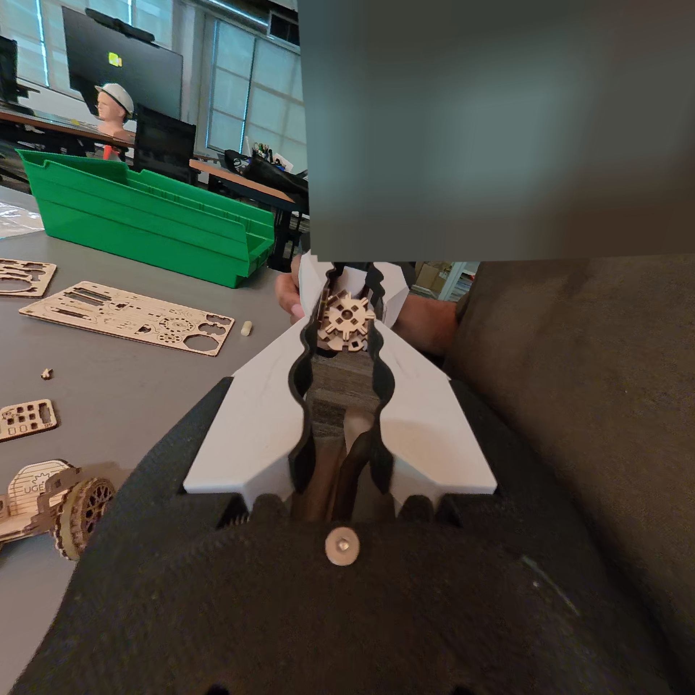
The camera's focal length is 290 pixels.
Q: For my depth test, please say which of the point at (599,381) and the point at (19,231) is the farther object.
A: point at (19,231)
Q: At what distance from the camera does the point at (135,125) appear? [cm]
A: 335.4
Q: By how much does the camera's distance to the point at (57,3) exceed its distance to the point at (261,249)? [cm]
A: 371.2
